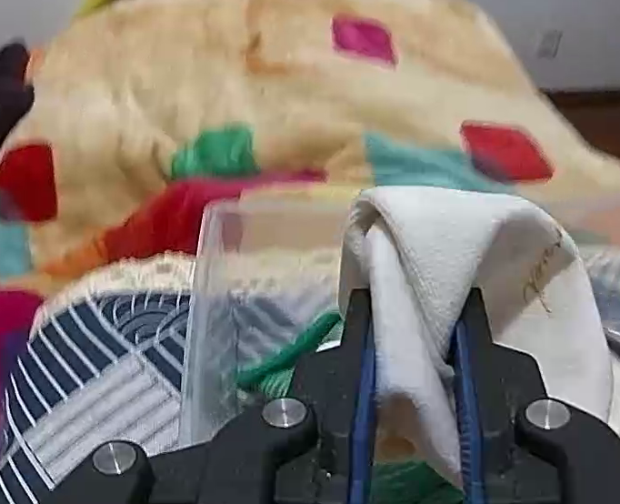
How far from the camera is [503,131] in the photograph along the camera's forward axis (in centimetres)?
58.1

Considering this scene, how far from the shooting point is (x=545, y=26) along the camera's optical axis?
5.294ft

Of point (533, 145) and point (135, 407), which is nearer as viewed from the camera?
point (135, 407)

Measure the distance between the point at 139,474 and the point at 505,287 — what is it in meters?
0.086

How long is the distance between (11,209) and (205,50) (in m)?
0.301

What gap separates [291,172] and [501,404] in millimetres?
460

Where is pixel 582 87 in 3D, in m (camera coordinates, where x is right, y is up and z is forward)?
(0.988, 0.589, 1.804)

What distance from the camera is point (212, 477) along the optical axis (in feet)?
0.235

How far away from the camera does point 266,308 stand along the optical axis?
0.948 ft

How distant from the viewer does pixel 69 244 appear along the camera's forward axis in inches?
21.04

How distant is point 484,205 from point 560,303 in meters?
0.029

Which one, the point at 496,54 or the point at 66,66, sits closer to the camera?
the point at 66,66

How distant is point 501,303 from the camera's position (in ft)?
0.389

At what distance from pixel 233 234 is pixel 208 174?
318mm

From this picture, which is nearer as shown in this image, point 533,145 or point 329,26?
point 533,145

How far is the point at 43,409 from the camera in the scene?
23.3 centimetres

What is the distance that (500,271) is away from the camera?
12.0 centimetres

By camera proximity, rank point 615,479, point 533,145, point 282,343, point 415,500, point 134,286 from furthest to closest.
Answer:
point 533,145 > point 134,286 > point 282,343 > point 415,500 > point 615,479

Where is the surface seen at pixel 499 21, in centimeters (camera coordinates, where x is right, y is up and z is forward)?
(58.3, 72.1, 157.4)

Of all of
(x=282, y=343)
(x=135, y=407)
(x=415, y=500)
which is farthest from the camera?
(x=282, y=343)

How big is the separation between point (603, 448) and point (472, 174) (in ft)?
1.581

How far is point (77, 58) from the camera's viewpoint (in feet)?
2.130

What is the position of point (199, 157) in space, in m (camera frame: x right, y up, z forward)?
(-0.114, 0.092, 0.556)
